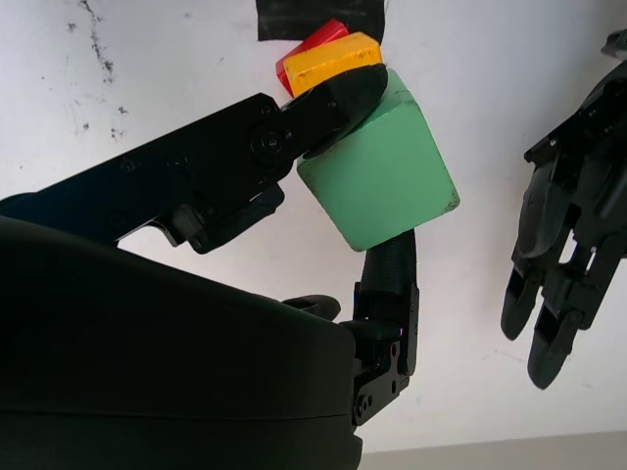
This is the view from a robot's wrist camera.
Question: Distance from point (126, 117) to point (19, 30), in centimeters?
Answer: 7.6 cm.

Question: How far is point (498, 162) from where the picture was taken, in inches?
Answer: 13.3 in.

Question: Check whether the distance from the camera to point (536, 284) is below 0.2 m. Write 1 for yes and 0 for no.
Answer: 0

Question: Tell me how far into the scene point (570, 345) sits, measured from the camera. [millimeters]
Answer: 237 mm.

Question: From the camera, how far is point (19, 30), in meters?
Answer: 0.244 m.

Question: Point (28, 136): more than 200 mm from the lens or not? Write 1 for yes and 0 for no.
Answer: 1

